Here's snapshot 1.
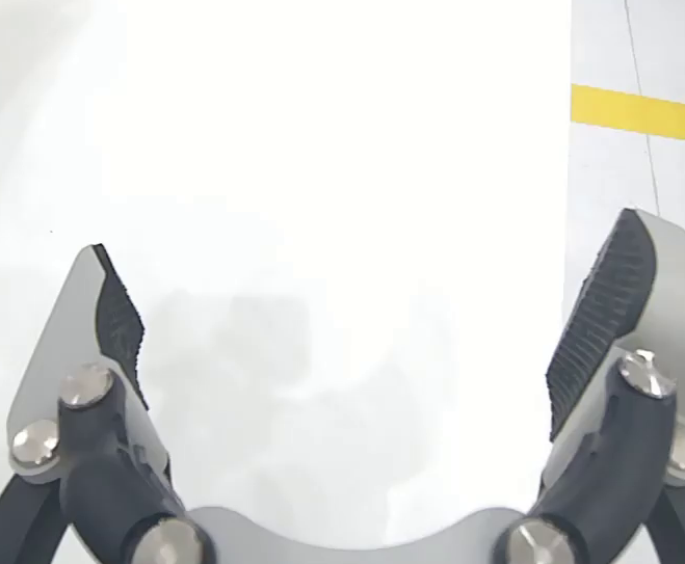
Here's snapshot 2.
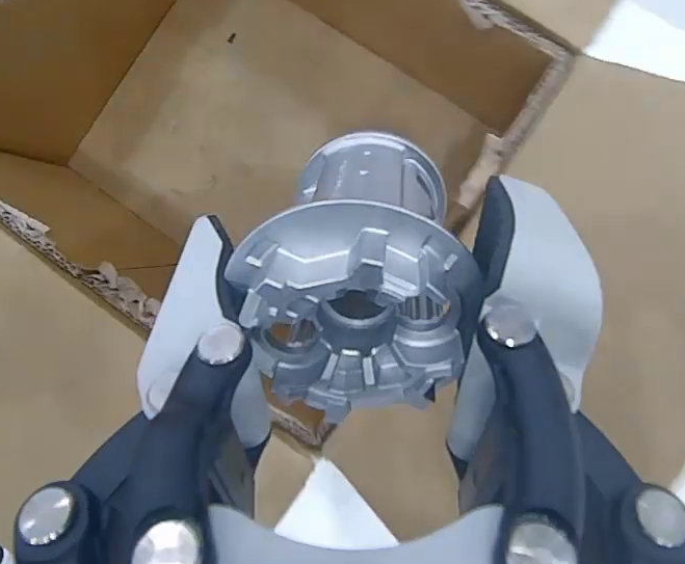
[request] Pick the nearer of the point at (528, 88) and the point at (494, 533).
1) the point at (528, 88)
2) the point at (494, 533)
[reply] 2) the point at (494, 533)
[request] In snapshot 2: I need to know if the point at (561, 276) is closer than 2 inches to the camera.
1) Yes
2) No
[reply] 2) No
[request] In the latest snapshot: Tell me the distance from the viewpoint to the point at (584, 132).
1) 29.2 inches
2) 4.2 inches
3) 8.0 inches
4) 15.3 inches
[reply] 3) 8.0 inches
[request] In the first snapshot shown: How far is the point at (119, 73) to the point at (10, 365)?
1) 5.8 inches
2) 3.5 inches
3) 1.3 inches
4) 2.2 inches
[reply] 1) 5.8 inches
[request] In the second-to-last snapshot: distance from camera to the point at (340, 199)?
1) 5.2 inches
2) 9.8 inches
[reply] 2) 9.8 inches
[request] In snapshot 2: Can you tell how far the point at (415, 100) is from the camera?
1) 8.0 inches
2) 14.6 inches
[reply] 2) 14.6 inches
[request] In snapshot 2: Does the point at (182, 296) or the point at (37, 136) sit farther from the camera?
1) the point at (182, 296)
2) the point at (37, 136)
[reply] 2) the point at (37, 136)
